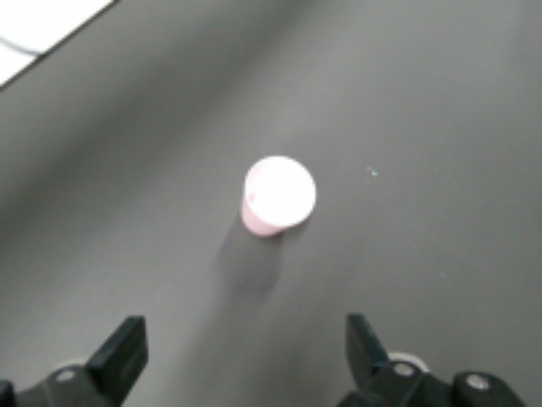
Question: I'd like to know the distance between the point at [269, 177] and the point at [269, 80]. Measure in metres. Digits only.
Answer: 0.192

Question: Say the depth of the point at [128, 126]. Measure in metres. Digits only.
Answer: 0.418

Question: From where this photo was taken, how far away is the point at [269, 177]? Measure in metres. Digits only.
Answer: 0.375

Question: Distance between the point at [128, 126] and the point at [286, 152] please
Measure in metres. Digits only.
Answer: 0.201

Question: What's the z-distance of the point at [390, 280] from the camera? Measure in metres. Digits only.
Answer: 0.434

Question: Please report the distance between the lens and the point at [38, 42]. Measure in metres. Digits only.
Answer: 0.425

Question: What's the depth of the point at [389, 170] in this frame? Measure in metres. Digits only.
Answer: 0.496

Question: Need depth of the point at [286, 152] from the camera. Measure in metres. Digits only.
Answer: 0.461

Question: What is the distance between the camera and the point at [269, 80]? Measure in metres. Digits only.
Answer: 0.497

